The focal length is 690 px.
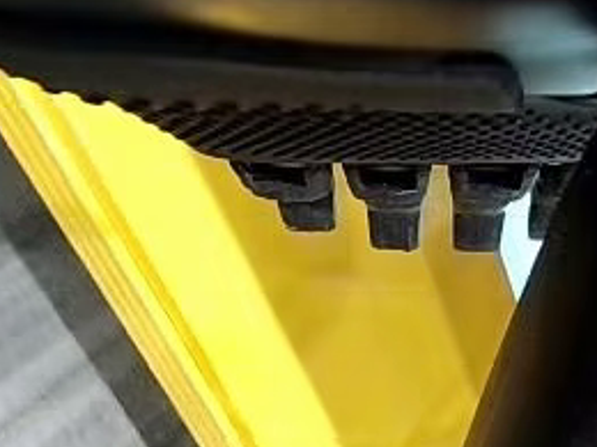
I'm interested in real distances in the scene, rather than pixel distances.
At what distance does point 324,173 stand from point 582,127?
0.222 ft

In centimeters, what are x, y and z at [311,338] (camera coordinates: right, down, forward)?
(1.1, 9.3, 57.1)

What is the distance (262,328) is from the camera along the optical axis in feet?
1.768

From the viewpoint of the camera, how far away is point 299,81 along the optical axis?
2.62 inches

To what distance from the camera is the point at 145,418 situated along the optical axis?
2.288ft

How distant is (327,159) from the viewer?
0.323 ft

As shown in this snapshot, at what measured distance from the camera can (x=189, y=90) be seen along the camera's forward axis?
7.0 centimetres

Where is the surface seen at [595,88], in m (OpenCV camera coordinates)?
(0.027, -0.013, 0.061)

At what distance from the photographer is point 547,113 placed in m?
0.074

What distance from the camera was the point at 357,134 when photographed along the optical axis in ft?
0.289

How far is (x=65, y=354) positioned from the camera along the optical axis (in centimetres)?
65.3

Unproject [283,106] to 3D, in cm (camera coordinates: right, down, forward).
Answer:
(-0.1, -1.2, 7.8)

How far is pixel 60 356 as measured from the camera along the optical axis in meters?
0.652
